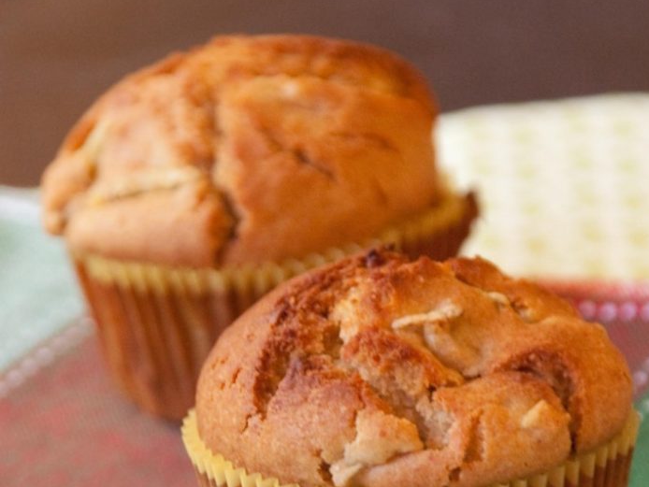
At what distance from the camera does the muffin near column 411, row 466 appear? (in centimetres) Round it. Around 34 centimetres
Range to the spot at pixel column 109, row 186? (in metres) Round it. Around 0.44 metres
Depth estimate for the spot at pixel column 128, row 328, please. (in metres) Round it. Around 0.46 metres
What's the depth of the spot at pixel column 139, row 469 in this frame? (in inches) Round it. Around 17 inches
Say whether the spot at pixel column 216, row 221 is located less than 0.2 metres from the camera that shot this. No
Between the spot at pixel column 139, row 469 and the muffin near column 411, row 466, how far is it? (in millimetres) Around 108 millimetres
